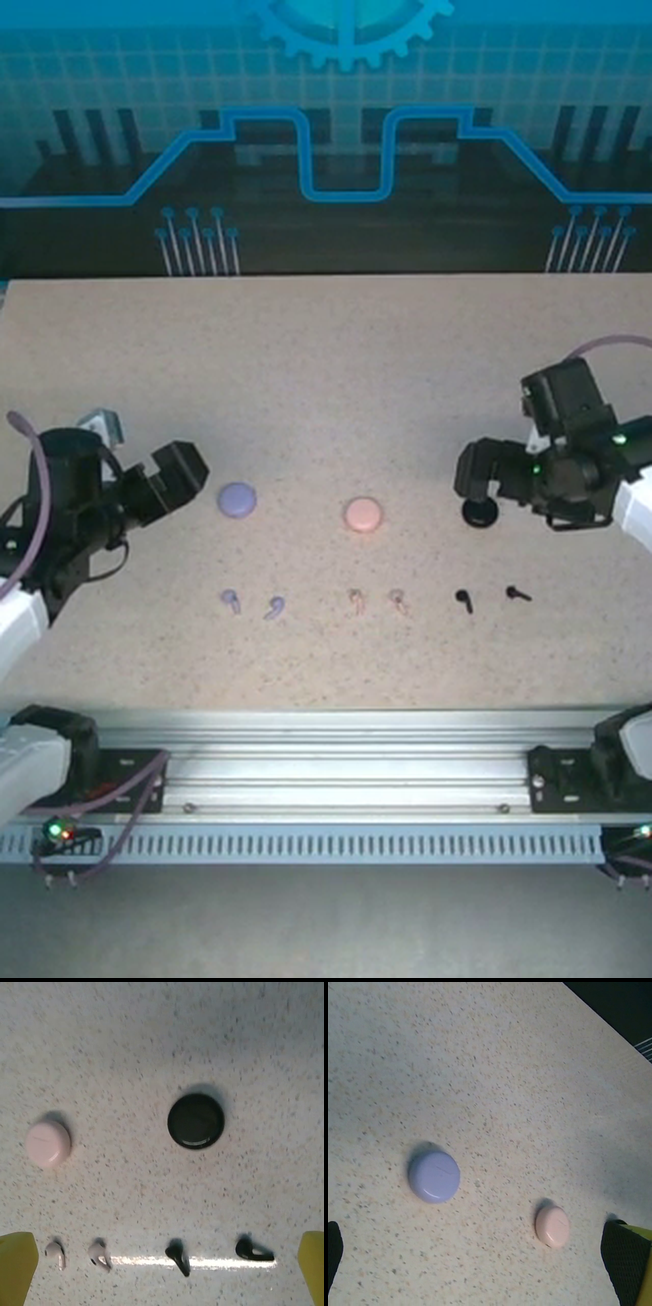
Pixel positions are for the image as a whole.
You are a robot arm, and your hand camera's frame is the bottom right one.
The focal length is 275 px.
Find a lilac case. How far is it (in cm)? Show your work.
Position in the image: (434, 1177)
Opposite edges: (407, 1176), (460, 1176)
Span in the image = 460 - 407 = 53 px
True span ≈ 4.9 cm
Distance = focal length × true span / span in the image = 275 × 4.9 / 53 = 25.4 cm
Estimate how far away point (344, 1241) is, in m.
0.21
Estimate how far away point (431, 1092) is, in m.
0.29
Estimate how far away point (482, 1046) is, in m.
0.35
